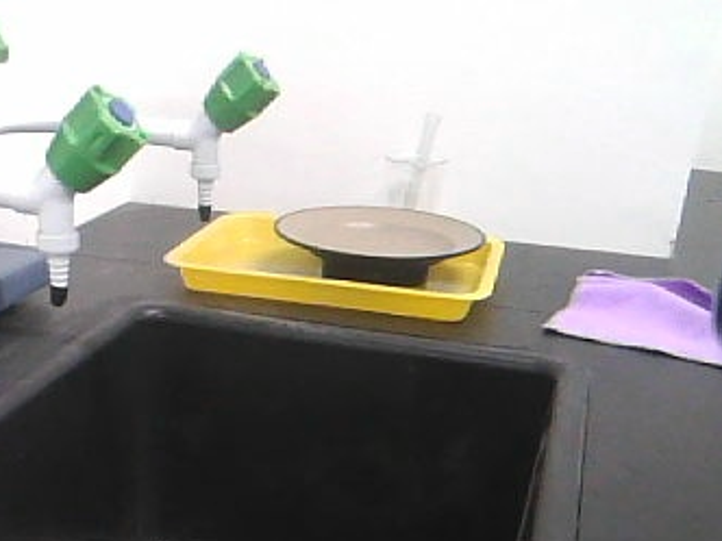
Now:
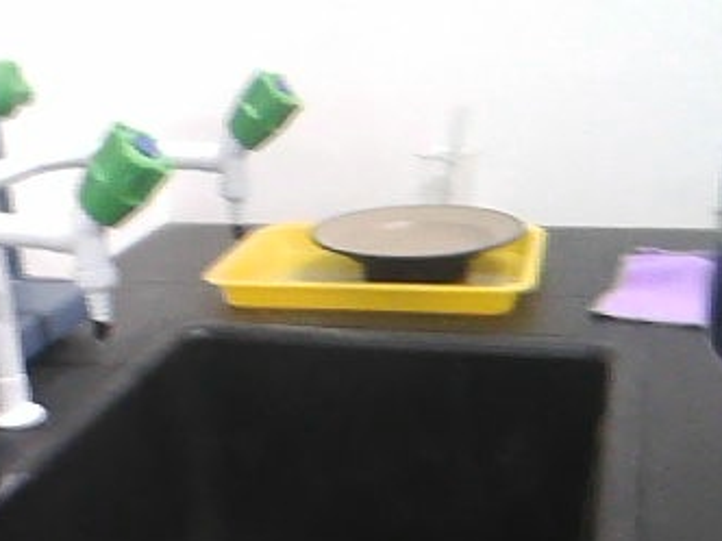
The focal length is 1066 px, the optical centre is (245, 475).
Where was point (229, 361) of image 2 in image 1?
[182, 344]
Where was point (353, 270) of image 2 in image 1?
[314, 265]
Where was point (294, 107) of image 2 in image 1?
[273, 93]
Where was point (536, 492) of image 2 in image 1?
[475, 499]
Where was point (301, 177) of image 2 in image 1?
[268, 168]
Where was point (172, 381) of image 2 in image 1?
[123, 359]
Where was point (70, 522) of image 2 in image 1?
[8, 491]
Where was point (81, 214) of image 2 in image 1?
[49, 176]
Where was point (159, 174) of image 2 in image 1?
[134, 143]
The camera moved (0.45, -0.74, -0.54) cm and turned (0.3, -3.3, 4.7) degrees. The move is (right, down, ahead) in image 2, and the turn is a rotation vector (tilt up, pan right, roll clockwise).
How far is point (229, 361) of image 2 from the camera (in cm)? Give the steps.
Same point in image 1: (182, 344)
Lens distortion: small
Corrected for the turn = (182, 344) rotated by (-0.3, 3.3, -4.7) degrees = (233, 353)
Shift in y = 353 - 361 = -8 px, too small to triangulate
Depth by eye ≈ 100.8 cm
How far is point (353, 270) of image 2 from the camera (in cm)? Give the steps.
Same point in image 1: (314, 265)
Lens distortion: small
Corrected for the turn = (314, 265) rotated by (-0.3, 3.3, -4.7) degrees = (358, 262)
Shift in y = 262 - 270 = -8 px, too small to triangulate
Depth by eye ≈ 112.5 cm
